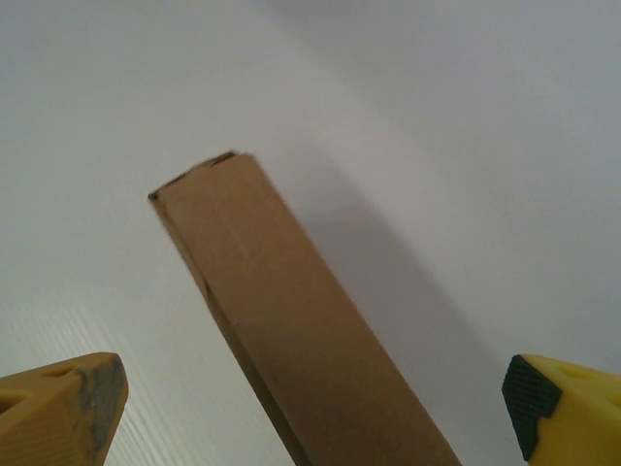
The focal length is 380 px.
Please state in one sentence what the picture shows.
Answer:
The picture shows a long brown cardboard object on a pale surface, with yellow gripper fingers visible at the lower left and lower right edges.
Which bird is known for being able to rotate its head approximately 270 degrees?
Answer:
The owl
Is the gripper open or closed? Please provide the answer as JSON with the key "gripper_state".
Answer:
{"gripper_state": "open"}
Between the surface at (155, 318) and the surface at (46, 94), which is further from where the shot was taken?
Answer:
the surface at (46, 94)
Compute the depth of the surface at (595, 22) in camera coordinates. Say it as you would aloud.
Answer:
thirty-one centimetres
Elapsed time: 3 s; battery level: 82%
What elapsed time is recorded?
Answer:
3 s
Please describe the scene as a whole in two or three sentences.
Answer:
A plain brown cardboard object, resembling a narrow box, extends diagonally from the bottom edge of the view towards the upper left. It rests against a smooth, whitish background and casts a soft shadow to its right. Two yellow gripper fingers with dark tips appear at the lower corners, one on either side of the object.
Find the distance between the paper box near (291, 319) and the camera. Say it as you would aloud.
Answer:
thirteen centimetres
